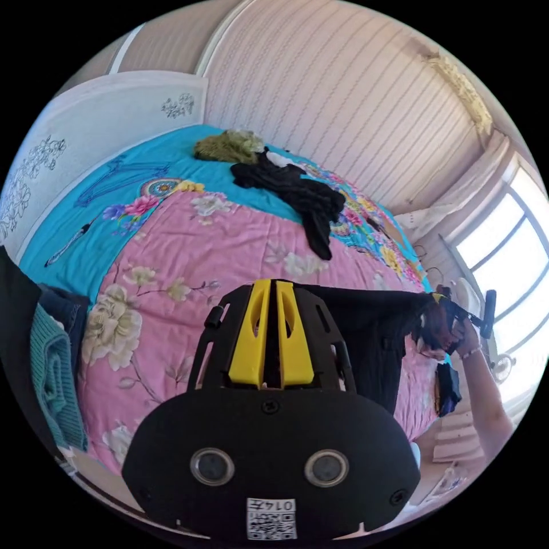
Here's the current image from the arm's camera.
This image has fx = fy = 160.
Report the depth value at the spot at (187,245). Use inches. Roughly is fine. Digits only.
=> 17
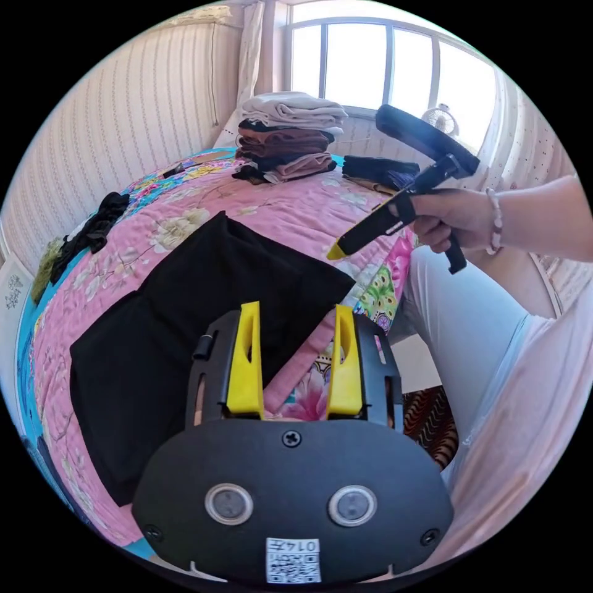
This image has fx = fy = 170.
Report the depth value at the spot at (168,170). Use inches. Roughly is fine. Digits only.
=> 31
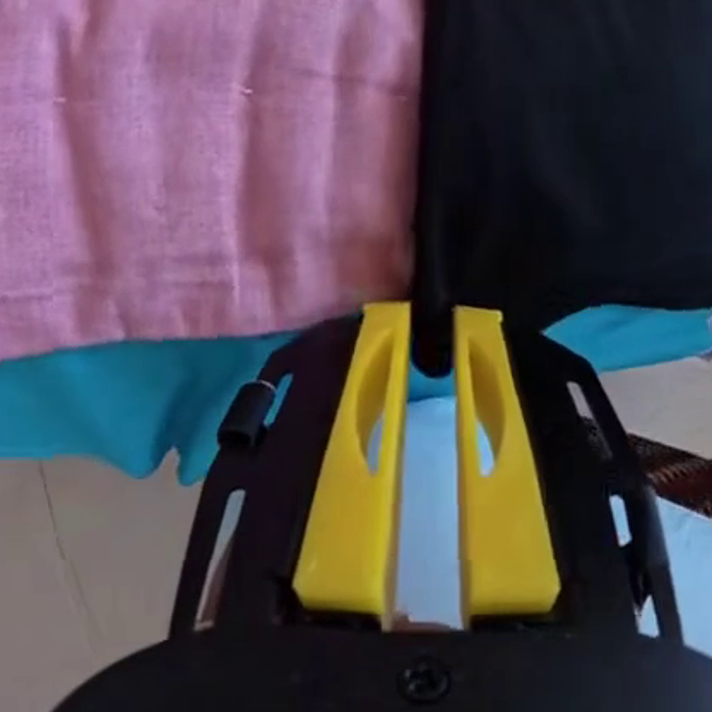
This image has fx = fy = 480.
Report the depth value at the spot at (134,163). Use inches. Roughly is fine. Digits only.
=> 6
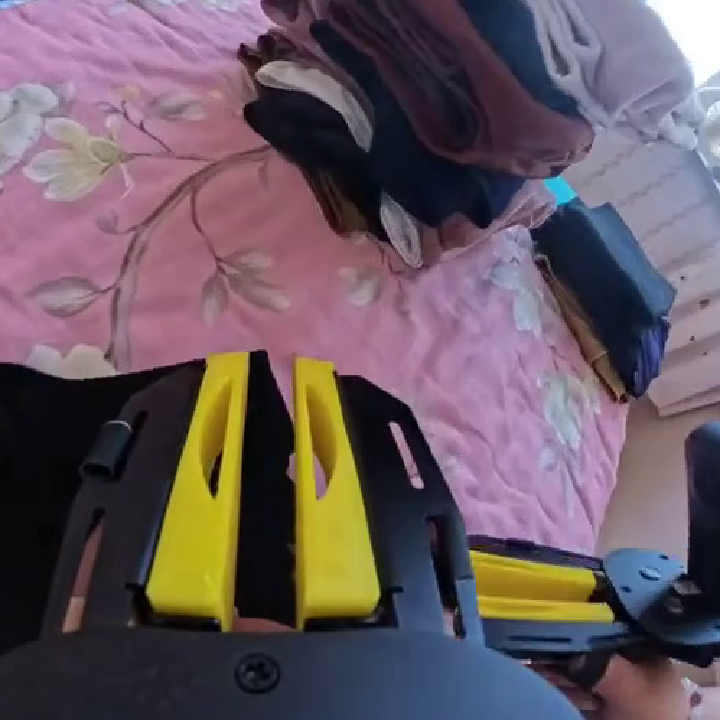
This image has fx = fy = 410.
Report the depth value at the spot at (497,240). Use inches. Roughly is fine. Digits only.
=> 22
